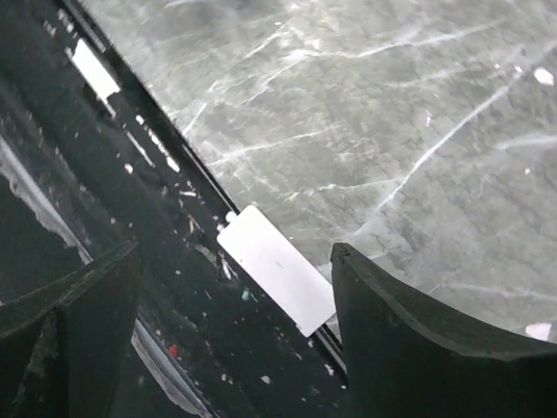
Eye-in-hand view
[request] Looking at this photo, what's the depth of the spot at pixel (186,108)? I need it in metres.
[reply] about 0.201 metres
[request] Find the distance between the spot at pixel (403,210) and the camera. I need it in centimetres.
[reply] about 19.8 centimetres
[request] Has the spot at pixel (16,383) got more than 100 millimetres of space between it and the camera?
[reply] no
